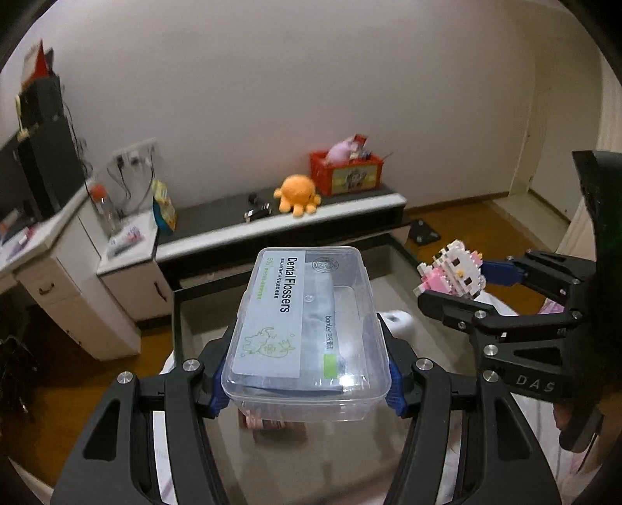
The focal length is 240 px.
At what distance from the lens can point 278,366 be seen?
0.077m

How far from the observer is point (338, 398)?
6.9 cm

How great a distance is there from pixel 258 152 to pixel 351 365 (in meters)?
1.154

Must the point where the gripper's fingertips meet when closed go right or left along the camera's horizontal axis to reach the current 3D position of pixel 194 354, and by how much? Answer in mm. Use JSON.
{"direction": "left", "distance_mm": 118}

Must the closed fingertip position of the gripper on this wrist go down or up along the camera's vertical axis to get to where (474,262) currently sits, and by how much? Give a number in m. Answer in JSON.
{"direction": "up", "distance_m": 0.030}

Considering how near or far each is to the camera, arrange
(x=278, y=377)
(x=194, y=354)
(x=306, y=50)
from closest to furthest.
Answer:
1. (x=278, y=377)
2. (x=194, y=354)
3. (x=306, y=50)

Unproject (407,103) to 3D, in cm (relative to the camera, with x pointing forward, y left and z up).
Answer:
(113.5, -61.9, 91.9)

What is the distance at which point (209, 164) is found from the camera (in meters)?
1.016

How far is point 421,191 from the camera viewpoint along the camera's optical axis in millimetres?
1633

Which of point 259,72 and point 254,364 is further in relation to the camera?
point 259,72

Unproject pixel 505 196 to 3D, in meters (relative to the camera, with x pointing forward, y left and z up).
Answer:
(2.173, -2.549, 0.746)

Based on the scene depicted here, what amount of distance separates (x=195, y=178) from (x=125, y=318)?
0.759 meters

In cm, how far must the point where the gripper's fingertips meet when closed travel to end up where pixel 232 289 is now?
15.1

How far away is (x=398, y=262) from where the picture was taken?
29.7 centimetres

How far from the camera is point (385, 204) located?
1071mm

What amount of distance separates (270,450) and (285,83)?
1.210 m

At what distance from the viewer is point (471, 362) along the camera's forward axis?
0.197m

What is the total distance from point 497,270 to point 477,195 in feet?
8.251

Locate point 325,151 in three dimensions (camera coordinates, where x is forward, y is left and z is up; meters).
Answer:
(1.188, -0.109, 0.554)

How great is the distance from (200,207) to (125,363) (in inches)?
34.86

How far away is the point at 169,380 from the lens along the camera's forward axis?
63 mm

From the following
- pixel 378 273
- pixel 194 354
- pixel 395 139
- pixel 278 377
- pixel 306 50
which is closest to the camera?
pixel 278 377

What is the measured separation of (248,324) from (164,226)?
102.6 centimetres

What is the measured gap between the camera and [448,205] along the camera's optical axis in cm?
184.8

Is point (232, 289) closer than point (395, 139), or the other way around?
point (232, 289)

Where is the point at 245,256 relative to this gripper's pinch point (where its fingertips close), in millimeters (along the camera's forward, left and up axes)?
(832, 243, 29)

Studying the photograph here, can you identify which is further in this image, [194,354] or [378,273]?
[378,273]
